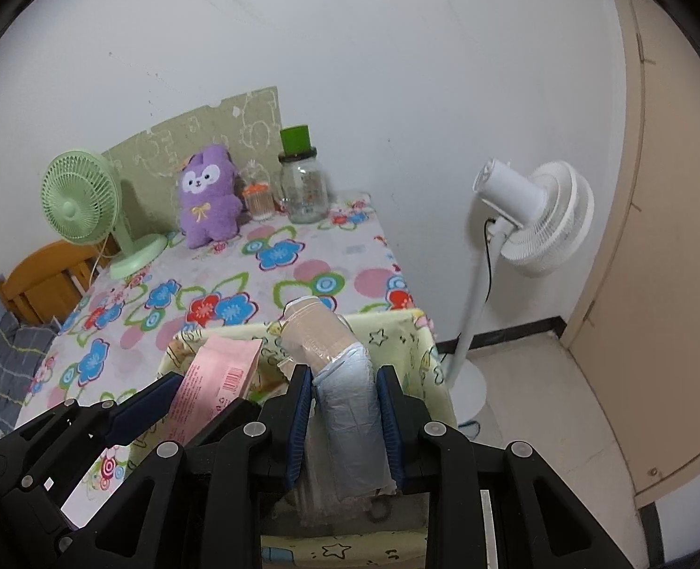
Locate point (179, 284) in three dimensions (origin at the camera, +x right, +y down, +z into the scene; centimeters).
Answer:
(-29.2, -0.3, 43.5)

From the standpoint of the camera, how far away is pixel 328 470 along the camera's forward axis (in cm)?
9.7

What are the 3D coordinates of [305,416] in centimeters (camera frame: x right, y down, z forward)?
(-1.6, 4.7, 9.4)

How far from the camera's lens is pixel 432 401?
0.149m

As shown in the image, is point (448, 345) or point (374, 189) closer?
point (374, 189)

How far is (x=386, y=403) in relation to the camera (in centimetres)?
9.1

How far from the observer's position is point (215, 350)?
14.4 centimetres

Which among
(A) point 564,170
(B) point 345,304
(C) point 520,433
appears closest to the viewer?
(B) point 345,304

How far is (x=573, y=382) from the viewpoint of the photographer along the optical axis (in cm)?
89.5

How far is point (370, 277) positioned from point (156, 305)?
0.348 m

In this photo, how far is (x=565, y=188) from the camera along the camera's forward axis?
436mm

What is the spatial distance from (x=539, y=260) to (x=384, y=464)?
0.550 metres

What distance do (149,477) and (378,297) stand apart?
0.321 meters

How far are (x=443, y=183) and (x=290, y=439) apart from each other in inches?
27.70

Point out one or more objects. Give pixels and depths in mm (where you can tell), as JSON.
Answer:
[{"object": "white standing fan", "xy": [528, 215], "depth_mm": 515}, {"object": "wooden chair", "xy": [41, 281]}, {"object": "bin", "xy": [416, 351], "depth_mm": 185}]

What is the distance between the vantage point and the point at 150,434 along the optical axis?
135 mm

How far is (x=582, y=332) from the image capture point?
0.914 metres
